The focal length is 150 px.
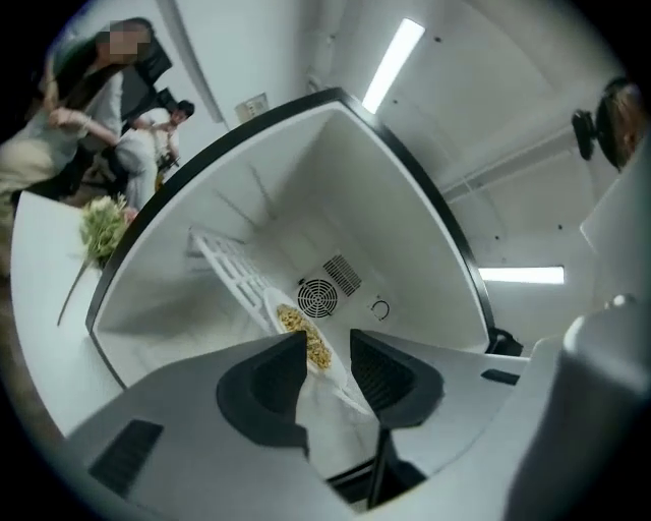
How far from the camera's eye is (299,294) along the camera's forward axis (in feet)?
0.958

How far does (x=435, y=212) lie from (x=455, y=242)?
39 mm

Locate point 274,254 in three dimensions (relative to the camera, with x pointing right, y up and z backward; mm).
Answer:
(-104, 7, -291)

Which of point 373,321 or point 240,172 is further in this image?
point 373,321

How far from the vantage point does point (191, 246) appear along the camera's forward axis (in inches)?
5.61

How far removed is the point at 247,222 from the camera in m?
0.204

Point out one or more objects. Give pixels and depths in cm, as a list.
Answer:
- white shelf rack (229, 267): 14.4 cm

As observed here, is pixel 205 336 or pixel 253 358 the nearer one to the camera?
pixel 253 358

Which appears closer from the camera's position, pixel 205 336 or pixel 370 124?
pixel 370 124

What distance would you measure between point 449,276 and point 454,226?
0.194 feet

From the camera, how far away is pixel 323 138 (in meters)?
0.145

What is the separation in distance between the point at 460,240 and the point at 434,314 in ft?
0.500

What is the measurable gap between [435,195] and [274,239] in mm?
269

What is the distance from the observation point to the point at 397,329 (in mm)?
326

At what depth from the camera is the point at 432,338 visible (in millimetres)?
266

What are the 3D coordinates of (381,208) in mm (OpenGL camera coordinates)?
(67, 62, -176)

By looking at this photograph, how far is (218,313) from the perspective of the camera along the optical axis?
0.261 meters

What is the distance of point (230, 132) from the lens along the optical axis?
0.315 feet
